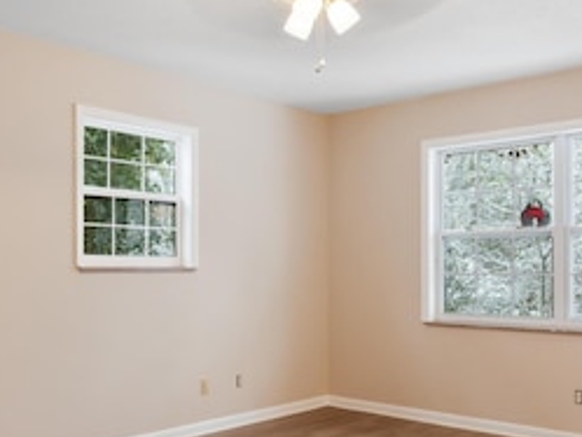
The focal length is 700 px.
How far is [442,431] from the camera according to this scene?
17.3 feet

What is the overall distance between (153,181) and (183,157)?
32cm

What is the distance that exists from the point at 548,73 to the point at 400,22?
1648 millimetres

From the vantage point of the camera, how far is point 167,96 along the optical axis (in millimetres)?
4956

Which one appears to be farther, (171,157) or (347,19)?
(171,157)

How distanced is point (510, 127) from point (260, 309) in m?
2.31

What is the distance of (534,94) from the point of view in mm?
5281

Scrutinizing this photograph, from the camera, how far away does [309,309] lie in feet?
20.0

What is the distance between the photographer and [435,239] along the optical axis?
18.9ft

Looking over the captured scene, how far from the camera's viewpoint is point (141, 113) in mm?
4760

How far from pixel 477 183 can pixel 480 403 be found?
5.51ft

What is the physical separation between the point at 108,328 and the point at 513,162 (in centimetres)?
321

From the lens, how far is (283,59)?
467 cm

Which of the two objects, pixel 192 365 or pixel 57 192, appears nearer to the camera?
pixel 57 192

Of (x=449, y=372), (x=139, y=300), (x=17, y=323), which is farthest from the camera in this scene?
(x=449, y=372)

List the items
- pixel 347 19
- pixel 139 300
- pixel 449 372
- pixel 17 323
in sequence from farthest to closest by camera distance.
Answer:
pixel 449 372, pixel 139 300, pixel 17 323, pixel 347 19

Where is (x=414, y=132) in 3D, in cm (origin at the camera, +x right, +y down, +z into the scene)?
(97, -68, 586)

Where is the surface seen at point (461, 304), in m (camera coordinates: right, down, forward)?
(1.32, 0.70, 5.66)

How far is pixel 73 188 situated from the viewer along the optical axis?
4313 mm

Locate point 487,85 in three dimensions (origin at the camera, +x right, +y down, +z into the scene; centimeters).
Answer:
(142, -97, 547)

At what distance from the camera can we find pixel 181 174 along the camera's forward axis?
5.10 metres

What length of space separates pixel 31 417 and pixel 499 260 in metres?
3.56
